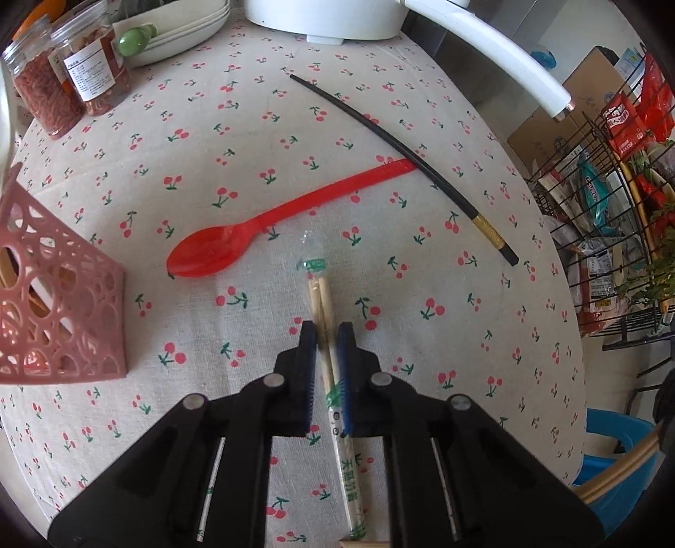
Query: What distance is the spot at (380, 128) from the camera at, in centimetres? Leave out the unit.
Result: 17.6
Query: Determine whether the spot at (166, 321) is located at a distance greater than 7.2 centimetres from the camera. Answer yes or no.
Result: Yes
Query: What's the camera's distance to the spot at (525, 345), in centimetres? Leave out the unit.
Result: 14.5
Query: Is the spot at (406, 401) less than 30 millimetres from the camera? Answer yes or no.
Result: No
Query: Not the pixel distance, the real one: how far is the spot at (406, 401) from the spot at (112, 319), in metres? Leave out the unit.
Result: 0.144
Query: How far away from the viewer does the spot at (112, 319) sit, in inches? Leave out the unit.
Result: 4.0
